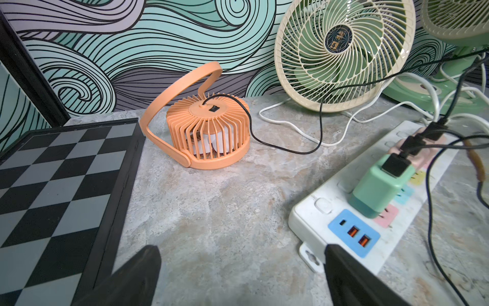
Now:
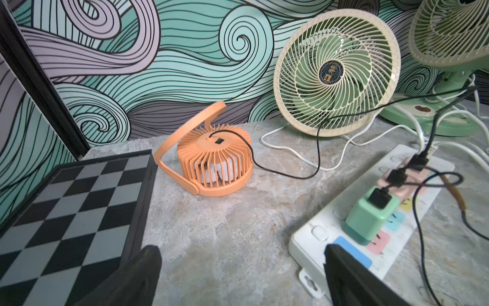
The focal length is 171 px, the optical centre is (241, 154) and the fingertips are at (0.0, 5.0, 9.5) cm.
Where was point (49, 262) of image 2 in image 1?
[12, 232]
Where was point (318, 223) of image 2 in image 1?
[322, 196]
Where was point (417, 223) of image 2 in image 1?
[428, 196]
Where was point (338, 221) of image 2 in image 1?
[343, 194]
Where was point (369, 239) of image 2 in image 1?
[379, 211]
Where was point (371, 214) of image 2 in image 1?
[384, 183]
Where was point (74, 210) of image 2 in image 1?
[46, 177]
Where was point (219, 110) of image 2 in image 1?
[214, 72]
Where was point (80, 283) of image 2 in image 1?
[49, 255]
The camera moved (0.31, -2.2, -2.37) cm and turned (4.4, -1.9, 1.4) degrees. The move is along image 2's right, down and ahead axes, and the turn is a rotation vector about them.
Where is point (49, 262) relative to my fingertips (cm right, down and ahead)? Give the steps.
Same point in image 1: (12, 232)
Lens distortion: small
Corrected for the turn = (12, 232) rotated by (-4.4, 1.9, -1.4) degrees = (21, 250)
Disparity in x = 21 - 49 = -28 px
Pixels from centre = 21 - 241 = -220 px
Depth = (focal length * move right - pixels from centre * move ahead) / disparity = (171 * 0.31 - (-220) * (-2.37)) / (-28) = (53.01 - 521.4) / (-28) = -468.39 / (-28) = 16.7 cm
Right of the camera: about -18.9 cm
Down from the camera: about 9.9 cm
Offset = (right, down, depth) - fingertips = (-18.9, 9.9, 16.7) - (0.0, 5.0, 9.5) = (-18.9, 4.9, 7.2) cm
Between the fingers? no
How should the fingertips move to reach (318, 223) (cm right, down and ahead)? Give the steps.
Same point in image 1: (322, 196)
Lens distortion: small
Corrected for the turn = (322, 196) rotated by (-4.4, 1.9, -1.4) degrees = (332, 209)
Disparity in x = 332 - 318 = 14 px
Pixels from centre = 332 - 241 = 91 px
Depth = (focal length * move right - pixels from centre * move ahead) / disparity = (171 * 0.31 - 91 * (-2.37)) / 14 = (53.01 - (-215.67)) / 14 = 268.68 / 14 = 19.2 cm
Right of the camera: about 8.6 cm
Down from the camera: about 7.2 cm
Offset = (right, down, depth) - fingertips = (8.6, 7.2, 19.2) - (0.0, 5.0, 9.5) = (8.6, 2.2, 9.7) cm
Between the fingers? no
